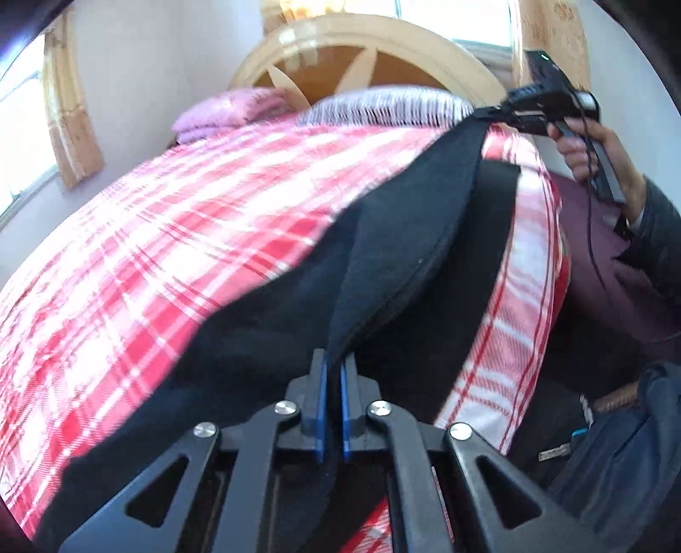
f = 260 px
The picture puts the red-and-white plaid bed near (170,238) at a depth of 32.3cm.
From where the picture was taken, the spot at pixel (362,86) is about 89.1cm away.
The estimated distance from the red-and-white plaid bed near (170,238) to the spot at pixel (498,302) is 40.5cm.
